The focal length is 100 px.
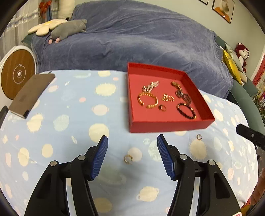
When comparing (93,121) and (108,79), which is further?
(108,79)

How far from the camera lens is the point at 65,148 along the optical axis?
0.566 feet

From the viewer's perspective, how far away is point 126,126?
23.2 cm

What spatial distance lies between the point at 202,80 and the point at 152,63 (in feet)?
1.643

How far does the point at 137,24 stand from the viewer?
779 mm

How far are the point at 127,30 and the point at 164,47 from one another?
0.439 metres

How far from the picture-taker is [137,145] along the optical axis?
207mm

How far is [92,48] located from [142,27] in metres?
0.589

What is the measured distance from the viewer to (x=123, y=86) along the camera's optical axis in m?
0.319

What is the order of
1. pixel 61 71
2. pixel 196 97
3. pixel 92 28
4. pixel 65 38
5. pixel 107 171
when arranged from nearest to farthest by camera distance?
pixel 107 171, pixel 196 97, pixel 61 71, pixel 65 38, pixel 92 28

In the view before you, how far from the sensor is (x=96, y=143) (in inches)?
7.68

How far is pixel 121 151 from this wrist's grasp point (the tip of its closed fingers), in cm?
8.1

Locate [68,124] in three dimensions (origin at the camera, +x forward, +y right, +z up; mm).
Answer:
(207, -152, -29)

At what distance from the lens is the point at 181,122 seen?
0.679 ft

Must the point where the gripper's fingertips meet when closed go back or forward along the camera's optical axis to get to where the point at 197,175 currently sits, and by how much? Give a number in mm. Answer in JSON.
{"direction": "back", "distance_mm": 71}

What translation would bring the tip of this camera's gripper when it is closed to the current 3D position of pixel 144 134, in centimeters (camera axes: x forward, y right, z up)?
(9.5, 2.5, -1.7)

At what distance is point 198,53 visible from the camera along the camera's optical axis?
32.42 inches

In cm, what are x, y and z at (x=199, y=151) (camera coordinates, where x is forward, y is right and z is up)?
(21.5, 17.7, -10.5)

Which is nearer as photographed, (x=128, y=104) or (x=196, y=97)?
(x=128, y=104)

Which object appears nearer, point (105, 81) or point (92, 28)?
point (105, 81)

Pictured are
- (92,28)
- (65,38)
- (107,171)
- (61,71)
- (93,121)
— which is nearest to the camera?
(107,171)

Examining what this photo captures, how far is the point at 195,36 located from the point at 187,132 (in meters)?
1.351

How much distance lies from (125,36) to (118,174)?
100.0 cm

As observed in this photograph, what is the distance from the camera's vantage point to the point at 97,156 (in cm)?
7.7

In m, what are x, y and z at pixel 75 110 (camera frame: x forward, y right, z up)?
(0.233, -0.147, 0.002)

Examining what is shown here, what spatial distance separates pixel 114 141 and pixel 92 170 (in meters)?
0.143

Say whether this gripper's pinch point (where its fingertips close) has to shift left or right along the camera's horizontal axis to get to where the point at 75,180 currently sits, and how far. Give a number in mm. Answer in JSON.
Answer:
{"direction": "left", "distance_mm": 37}
